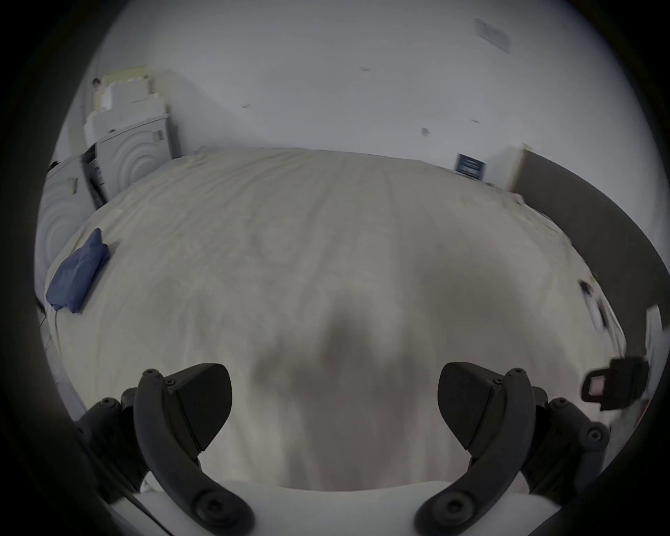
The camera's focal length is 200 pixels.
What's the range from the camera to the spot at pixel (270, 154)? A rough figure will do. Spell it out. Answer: Seventy-one centimetres.
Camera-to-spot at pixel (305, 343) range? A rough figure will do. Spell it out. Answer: Eighteen centimetres.
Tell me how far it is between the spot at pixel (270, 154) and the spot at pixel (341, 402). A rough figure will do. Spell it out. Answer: Eighty-six centimetres.
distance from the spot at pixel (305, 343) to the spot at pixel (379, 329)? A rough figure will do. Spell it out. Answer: Eight centimetres.
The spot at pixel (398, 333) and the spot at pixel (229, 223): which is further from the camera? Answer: The spot at pixel (229, 223).
